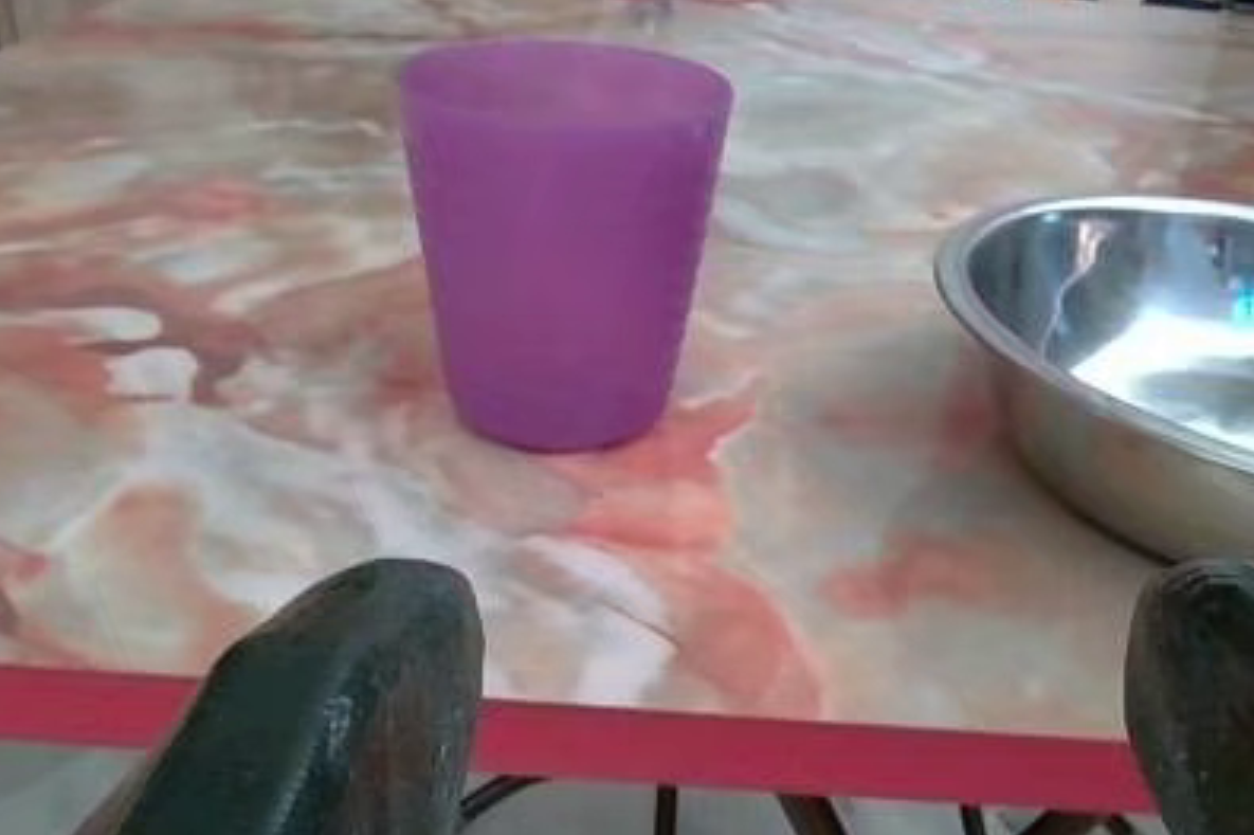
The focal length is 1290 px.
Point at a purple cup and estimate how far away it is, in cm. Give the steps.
Location: (525, 201)
Edge pixels: (423, 246), (703, 246)
Size in the image = 703 - 423 = 280 px
True size ≈ 6.3 cm
Depth = focal length * true size / size in the image = 1290 * 6.3 / 280 = 29.0 cm
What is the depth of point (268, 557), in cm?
26.6
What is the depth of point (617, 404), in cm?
30.7
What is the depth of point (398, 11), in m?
0.746
